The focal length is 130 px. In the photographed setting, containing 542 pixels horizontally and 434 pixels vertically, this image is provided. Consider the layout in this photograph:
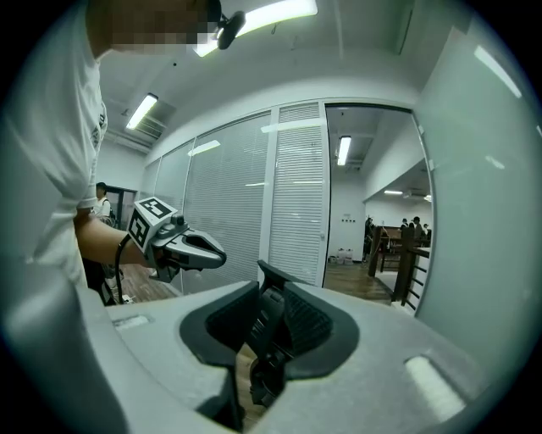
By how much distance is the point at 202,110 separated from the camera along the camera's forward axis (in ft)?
5.567

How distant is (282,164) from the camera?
3.663 feet

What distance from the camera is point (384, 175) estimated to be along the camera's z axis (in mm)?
2452

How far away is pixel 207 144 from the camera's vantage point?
1.553 metres

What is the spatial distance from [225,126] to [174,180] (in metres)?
1.243

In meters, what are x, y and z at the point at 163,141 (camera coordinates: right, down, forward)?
(-2.561, -1.773, 2.202)

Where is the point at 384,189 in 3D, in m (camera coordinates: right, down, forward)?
(2.931, -0.725, 2.663)

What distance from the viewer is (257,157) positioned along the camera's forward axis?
4.046ft

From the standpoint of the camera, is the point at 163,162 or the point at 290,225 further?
the point at 163,162

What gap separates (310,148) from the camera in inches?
40.51

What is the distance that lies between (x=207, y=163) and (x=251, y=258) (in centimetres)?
133.3

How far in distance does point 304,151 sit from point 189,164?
167.6cm

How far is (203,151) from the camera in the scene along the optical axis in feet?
5.137

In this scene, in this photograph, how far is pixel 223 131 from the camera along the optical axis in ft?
4.783

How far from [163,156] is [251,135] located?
88.55 inches

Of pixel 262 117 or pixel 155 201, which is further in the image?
pixel 262 117

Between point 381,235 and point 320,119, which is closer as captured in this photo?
point 320,119
